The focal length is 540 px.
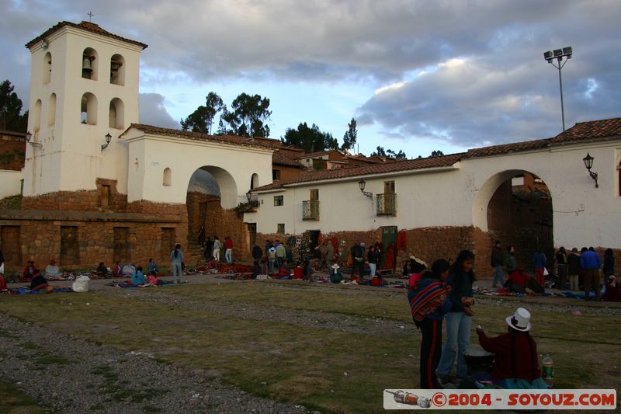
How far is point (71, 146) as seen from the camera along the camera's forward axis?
27.7 m

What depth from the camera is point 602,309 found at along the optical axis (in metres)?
12.1

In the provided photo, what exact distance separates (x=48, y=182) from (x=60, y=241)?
6.22 meters

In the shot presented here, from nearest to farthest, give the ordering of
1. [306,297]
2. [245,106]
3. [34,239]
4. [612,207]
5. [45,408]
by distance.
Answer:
[45,408], [306,297], [612,207], [34,239], [245,106]

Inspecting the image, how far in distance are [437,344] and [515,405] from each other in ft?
2.99

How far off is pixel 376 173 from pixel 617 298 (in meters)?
12.6

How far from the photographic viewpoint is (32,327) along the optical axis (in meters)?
9.48

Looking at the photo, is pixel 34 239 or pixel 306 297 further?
pixel 34 239

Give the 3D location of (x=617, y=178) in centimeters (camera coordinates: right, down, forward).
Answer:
(972, -91, 1703)

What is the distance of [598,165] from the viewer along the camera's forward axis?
1744 cm

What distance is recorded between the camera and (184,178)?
29.0 metres

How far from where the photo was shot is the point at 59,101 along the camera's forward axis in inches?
1093

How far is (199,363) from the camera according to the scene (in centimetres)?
662

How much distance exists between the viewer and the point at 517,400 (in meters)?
4.92

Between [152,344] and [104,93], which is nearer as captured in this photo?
[152,344]

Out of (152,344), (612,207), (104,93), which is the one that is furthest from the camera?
(104,93)

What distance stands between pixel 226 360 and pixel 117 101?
26701 millimetres

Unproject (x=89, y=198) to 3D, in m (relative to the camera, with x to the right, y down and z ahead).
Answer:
(-11.56, -0.45, 28.17)

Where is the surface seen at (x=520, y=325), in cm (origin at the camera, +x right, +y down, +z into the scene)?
(199, 112, 509)

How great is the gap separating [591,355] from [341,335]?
11.6 feet

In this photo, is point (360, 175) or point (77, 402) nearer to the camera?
point (77, 402)

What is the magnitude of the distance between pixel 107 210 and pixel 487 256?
63.7ft

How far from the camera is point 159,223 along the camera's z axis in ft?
88.2
